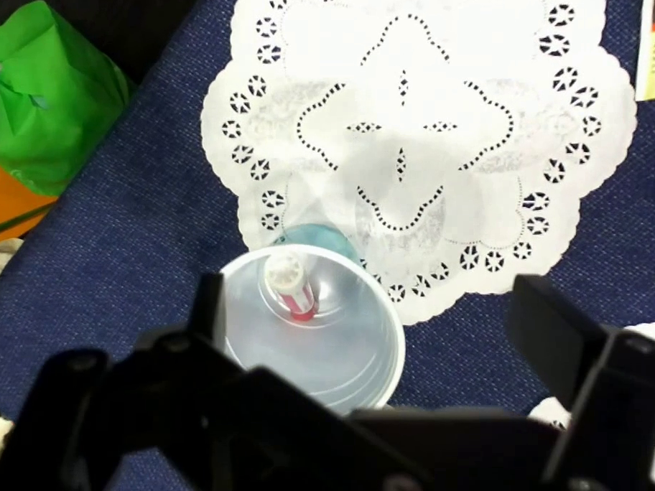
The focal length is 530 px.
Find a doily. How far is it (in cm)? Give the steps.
Pixel: (420, 109)
Endpoints: (205, 148), (626, 148)
Span in pixels = 626 - 205 = 421 px
Physical span ~ 25.0 cm
Distance = focal length * physical span / span in pixels = 530 * 25.0 / 421 = 31.5 cm
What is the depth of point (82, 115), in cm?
85.2
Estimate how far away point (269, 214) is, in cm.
35.0
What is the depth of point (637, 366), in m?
0.106
